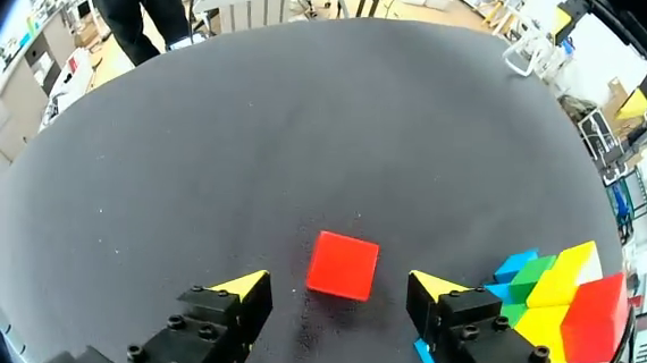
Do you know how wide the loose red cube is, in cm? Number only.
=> 3.1
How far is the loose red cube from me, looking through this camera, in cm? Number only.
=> 11.0
